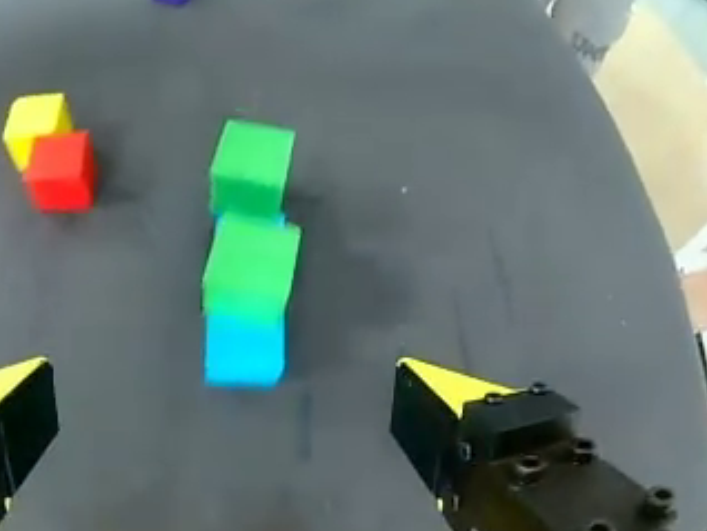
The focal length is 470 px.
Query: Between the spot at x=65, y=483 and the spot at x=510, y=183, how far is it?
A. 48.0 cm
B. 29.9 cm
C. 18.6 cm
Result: B
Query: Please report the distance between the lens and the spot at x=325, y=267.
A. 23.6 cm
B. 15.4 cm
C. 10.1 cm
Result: A
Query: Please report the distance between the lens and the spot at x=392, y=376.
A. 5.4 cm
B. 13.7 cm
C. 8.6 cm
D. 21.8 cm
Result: D
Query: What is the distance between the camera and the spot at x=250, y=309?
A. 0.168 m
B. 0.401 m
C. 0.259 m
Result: A
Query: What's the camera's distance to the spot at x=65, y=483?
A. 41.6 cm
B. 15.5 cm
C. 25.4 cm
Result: B
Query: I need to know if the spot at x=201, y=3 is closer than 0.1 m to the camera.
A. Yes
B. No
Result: B
